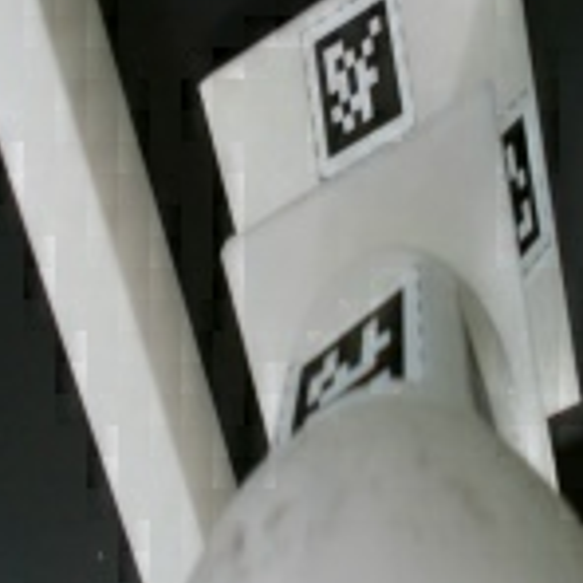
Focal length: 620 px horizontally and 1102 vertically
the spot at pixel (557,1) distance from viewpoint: 16.5 centimeters
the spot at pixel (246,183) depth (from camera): 17.6 centimeters
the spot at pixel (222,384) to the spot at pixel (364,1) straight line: 8.2 centimeters
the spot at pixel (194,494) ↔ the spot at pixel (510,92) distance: 10.8 centimeters
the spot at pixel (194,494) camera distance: 18.1 centimeters
